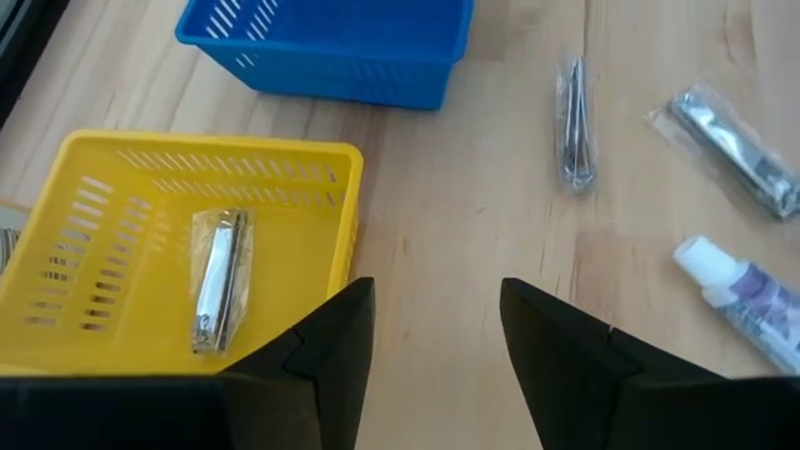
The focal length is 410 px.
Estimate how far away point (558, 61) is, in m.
0.24
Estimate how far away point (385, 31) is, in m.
0.26
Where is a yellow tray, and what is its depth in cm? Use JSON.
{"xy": [75, 238], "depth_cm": 19.9}
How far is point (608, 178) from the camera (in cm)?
21.5
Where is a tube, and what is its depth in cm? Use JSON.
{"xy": [750, 294], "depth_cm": 17.1}
